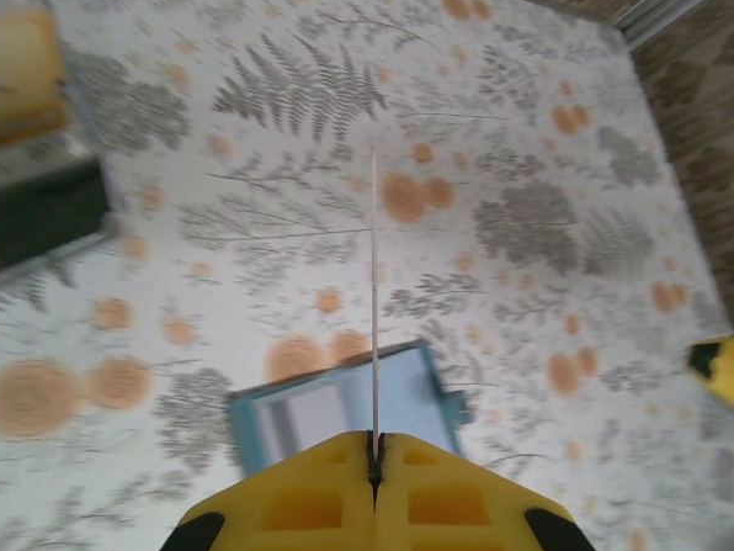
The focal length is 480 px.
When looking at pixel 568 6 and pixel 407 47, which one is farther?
pixel 568 6

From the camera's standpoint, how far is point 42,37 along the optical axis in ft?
0.691

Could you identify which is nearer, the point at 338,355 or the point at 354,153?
the point at 338,355

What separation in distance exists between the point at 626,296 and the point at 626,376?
0.301 feet

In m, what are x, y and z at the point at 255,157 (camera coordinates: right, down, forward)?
(-0.081, -0.086, 0.349)

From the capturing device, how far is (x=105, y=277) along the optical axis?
0.909ft

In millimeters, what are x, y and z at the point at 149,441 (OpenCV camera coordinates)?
(-121, 93, 264)

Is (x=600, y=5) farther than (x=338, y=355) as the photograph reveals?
Yes

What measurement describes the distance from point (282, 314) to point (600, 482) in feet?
1.074

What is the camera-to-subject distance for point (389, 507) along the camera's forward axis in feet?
0.211

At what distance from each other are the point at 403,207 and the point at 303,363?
16.0 cm

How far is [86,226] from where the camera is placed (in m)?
0.261

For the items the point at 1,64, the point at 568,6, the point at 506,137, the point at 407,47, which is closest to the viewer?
the point at 1,64

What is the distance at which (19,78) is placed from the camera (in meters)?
0.214

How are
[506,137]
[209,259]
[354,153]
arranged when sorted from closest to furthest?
[209,259] < [354,153] < [506,137]

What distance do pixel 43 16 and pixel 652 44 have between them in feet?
2.736

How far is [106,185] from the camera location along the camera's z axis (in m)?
0.253

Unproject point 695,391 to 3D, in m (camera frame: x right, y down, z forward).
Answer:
(0.375, 0.132, 0.543)

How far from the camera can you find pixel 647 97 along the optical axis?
0.760 meters

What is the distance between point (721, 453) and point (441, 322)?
39.9 cm

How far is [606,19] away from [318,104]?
0.565 meters

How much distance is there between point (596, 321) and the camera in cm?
49.0

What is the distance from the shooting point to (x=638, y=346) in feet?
1.681
